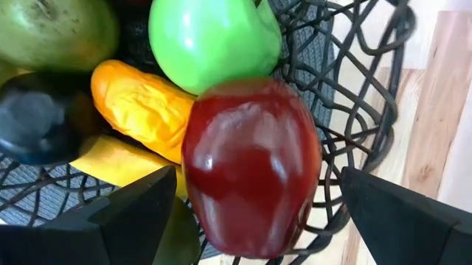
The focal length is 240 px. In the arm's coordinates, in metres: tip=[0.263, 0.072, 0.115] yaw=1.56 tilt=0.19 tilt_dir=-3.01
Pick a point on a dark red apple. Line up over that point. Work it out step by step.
Dark red apple: pixel (251, 162)
Going straight down, the gripper lands at: (260, 176)
Gap right in the picture ≈ -0.005 m
Gap up in the picture ≈ 0.009 m
Picture right, in the arm's axes = (cos(yaw), sin(yaw)) = (cos(1.56), sin(1.56)) = (0.011, 1.000)
Picture up, in the arm's axes = (-sin(yaw), cos(yaw)) = (-1.000, 0.011)
Move = gap right × picture right + gap up × picture up = -0.005 × (0.011, 1.000) + 0.009 × (-1.000, 0.011) = (-0.009, -0.005) m
Goal = tip + move = (0.263, 0.072) + (-0.009, -0.005) = (0.254, 0.067) m
Distance to move = √((-0.009)² + (-0.005)²) = 0.010 m
Already lined up (within 0.02 m)? 0.010 < 0.02, so yes
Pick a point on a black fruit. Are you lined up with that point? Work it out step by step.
Black fruit: pixel (37, 121)
Going straight down, the gripper lands at: (260, 176)
Gap right in the picture ≈ -0.124 m
Gap up in the picture ≈ 0.023 m
Picture right, in the arm's axes = (cos(yaw), sin(yaw)) = (cos(1.56), sin(1.56)) = (0.011, 1.000)
Picture up, in the arm's axes = (-sin(yaw), cos(yaw)) = (-1.000, 0.011)
Move = gap right × picture right + gap up × picture up = -0.124 × (0.011, 1.000) + 0.023 × (-1.000, 0.011) = (-0.024, -0.124) m
Goal = tip + move = (0.263, 0.072) + (-0.024, -0.124) = (0.239, -0.052) m
Distance to move = √((-0.024)² + (-0.124)²) = 0.126 m
Lined up (within 0.02 m)? 0.126 ≥ 0.02, so no
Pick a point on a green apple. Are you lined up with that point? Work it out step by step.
Green apple: pixel (210, 40)
Going straight down, the gripper lands at: (260, 176)
Gap right in the picture ≈ -0.025 m
Gap up in the picture ≈ 0.064 m
Picture right, in the arm's axes = (cos(yaw), sin(yaw)) = (cos(1.56), sin(1.56)) = (0.011, 1.000)
Picture up, in the arm's axes = (-sin(yaw), cos(yaw)) = (-1.000, 0.011)
Move = gap right × picture right + gap up × picture up = -0.025 × (0.011, 1.000) + 0.064 × (-1.000, 0.011) = (-0.064, -0.024) m
Goal = tip + move = (0.263, 0.072) + (-0.064, -0.024) = (0.199, 0.048) m
Distance to move = √((-0.064)² + (-0.024)²) = 0.068 m
Lined up (within 0.02 m)? 0.068 ≥ 0.02, so no
